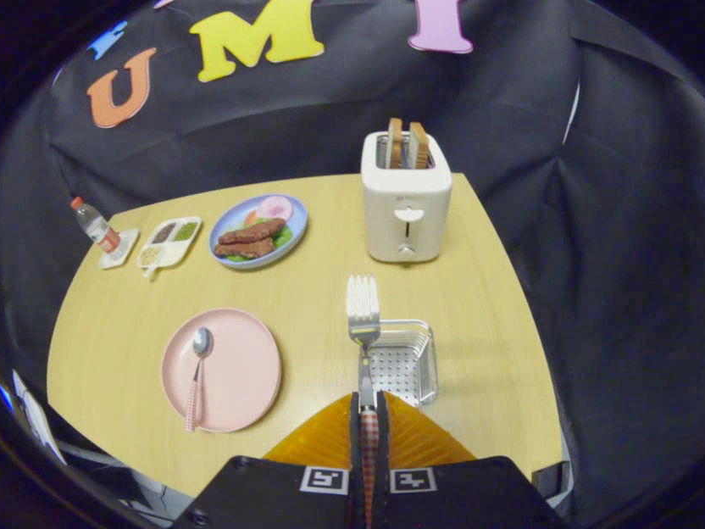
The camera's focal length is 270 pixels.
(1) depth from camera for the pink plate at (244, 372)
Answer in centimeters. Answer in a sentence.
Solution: The z-distance from the camera to the pink plate at (244, 372) is 33.2 centimeters.
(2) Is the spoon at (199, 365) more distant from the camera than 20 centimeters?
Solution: Yes
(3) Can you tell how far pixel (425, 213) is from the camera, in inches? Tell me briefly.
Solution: The distance from the camera to pixel (425, 213) is 14.2 inches.
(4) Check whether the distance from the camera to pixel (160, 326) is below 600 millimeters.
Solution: Yes
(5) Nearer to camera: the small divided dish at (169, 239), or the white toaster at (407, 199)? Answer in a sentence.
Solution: Of the two, the small divided dish at (169, 239) and the white toaster at (407, 199), the one nearest the camera is the white toaster.
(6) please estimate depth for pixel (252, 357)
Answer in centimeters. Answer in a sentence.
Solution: From where the picture was taken, pixel (252, 357) is about 34.7 centimeters away.
